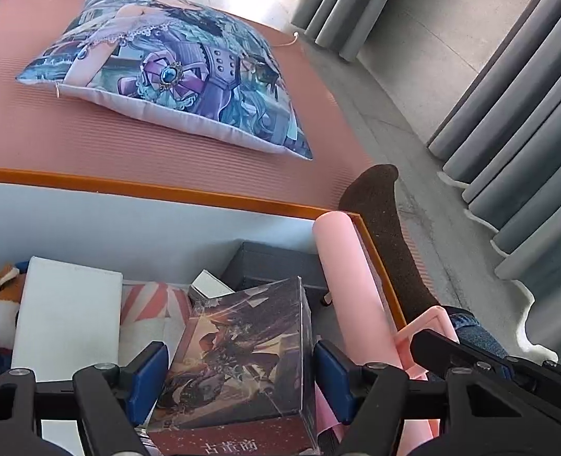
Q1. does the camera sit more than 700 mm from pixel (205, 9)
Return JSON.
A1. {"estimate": false}

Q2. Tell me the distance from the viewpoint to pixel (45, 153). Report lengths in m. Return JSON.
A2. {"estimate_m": 0.364}

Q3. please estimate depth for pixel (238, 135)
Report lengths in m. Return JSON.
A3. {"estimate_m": 0.449}

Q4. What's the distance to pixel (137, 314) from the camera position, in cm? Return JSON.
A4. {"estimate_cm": 23.1}

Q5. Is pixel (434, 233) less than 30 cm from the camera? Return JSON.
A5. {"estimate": false}

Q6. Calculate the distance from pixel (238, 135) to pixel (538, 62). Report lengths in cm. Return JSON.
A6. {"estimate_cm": 60.2}

